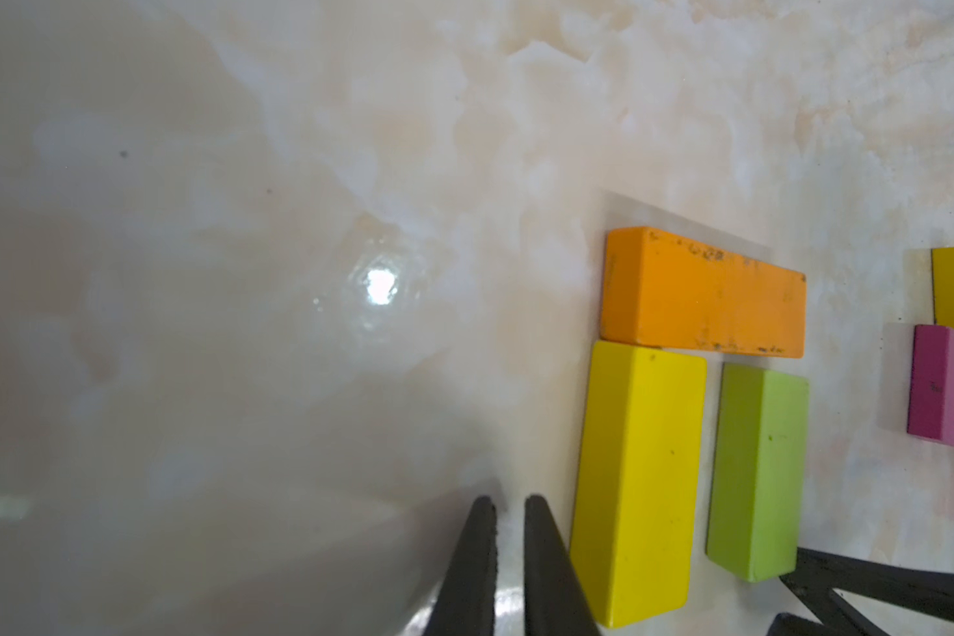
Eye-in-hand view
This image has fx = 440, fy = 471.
1. Teleop here, how wide is the lime green rectangular block seen at <759, 469> so I can set the jaws?
About 0.031 m.
2. Give an estimate of the distance between the long orange rectangular block seen at <705, 293> and the lime green rectangular block seen at <759, 469>.
About 0.057 m.
3. How far into the scene is the yellow rectangular block seen at <636, 482>, counting from the camera?
About 0.104 m.
4. Of the two, the long orange rectangular block seen at <705, 293> and the magenta block seen at <934, 382>, which one is farther back?
The magenta block.
